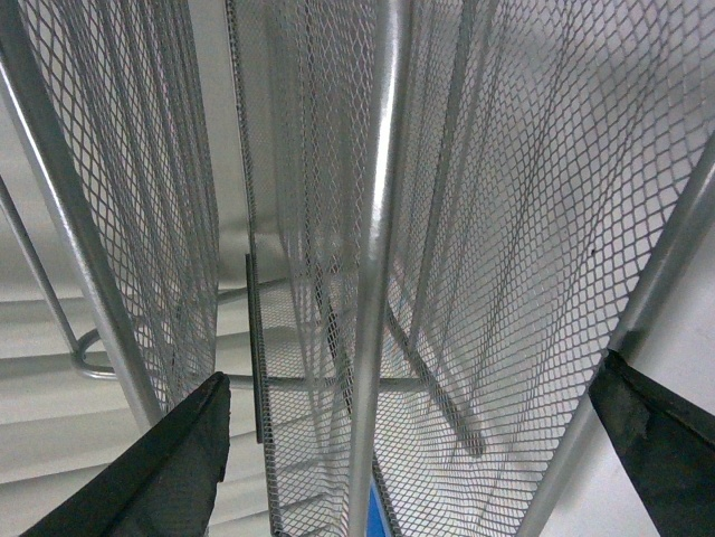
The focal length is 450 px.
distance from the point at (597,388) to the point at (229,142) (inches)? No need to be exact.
15 in.
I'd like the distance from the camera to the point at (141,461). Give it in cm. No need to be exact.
7 cm.
